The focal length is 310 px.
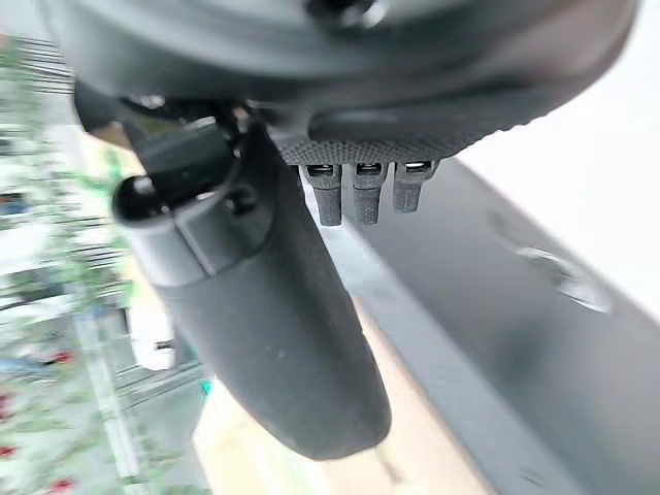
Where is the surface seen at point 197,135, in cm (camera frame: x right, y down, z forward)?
(-2.1, -2.0, 5.1)

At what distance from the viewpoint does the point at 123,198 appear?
0.182ft

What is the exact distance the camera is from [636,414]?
12.39 inches

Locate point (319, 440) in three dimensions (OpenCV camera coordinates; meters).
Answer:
(-0.002, 0.050, 0.085)

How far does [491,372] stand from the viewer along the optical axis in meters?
0.295

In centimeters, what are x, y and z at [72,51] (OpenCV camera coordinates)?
(-3.6, -3.0, 4.3)

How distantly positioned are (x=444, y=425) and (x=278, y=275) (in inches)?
11.99

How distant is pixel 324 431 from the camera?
0.083 m

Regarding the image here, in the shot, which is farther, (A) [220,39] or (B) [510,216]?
(B) [510,216]

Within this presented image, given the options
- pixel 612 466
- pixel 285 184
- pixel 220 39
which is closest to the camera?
pixel 220 39

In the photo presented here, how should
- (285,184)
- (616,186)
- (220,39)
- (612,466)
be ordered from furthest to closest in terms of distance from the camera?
(616,186) → (612,466) → (285,184) → (220,39)

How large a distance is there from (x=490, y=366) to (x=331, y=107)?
0.323 m

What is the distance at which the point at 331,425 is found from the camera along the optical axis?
8.3 centimetres

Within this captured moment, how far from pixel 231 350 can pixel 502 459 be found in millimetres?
293

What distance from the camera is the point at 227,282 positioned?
0.059 meters

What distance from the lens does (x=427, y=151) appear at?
7.6 centimetres

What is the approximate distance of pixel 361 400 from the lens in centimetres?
8.6

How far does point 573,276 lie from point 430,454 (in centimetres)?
39.5

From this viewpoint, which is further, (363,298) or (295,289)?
(363,298)

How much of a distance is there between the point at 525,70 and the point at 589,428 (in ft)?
1.228

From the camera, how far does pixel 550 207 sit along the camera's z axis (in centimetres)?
52.3

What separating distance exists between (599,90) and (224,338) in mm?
623

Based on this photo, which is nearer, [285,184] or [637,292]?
[285,184]
